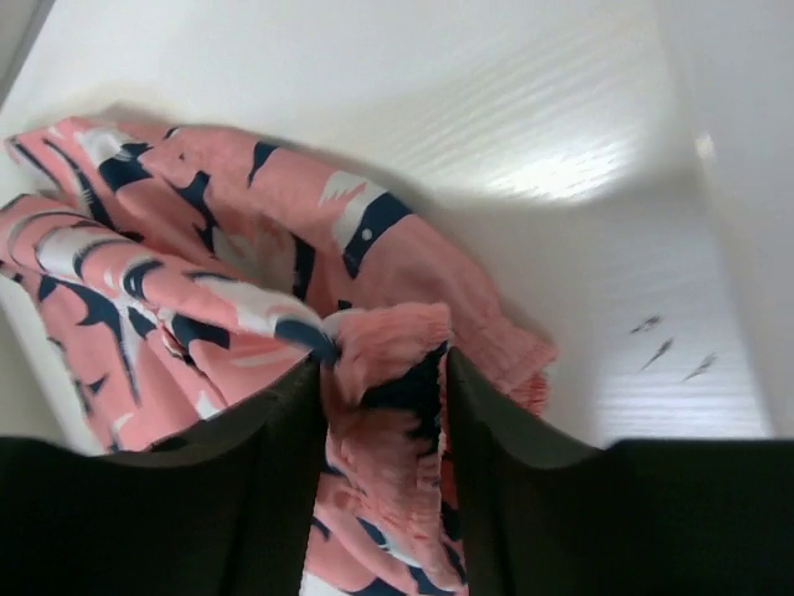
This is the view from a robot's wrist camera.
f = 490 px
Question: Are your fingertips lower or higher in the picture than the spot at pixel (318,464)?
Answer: Higher.

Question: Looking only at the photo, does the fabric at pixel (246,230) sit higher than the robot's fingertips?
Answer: Yes.

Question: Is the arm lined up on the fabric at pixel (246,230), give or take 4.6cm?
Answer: No.

